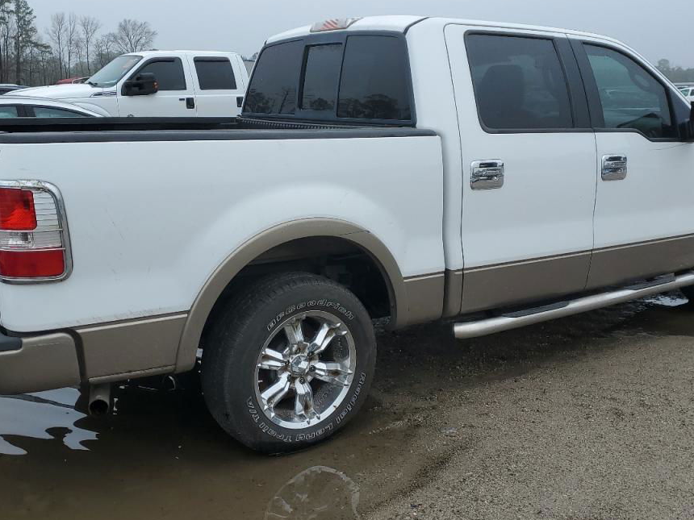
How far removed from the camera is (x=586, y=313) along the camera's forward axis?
6.07 metres

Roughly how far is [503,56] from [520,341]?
1.99m

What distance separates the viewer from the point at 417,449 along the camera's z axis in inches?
147

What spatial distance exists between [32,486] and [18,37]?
7711cm

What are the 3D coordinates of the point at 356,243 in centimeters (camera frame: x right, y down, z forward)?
(4, -8, 370)

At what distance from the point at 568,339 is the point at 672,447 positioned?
5.69 ft

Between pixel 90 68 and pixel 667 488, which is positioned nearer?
pixel 667 488

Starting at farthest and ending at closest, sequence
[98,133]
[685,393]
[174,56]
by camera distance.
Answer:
1. [174,56]
2. [685,393]
3. [98,133]

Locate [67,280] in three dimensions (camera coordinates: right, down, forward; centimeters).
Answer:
(-104, 8, 293)

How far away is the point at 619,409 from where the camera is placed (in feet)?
13.5

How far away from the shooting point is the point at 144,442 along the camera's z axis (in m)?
3.83

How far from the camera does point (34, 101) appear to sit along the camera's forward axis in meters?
7.75

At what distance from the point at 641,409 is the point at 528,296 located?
0.84 m

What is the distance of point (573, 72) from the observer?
4.55 meters

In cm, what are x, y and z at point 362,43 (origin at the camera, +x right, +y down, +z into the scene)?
(9, -118, 427)

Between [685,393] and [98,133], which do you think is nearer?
[98,133]

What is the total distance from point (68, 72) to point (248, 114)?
2780 inches

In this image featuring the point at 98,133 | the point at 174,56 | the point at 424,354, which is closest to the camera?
the point at 98,133

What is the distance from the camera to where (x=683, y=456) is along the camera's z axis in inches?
141

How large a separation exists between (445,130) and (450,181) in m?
0.26

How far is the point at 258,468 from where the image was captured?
3549mm

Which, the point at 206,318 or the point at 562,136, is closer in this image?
the point at 206,318

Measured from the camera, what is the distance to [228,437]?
3862mm
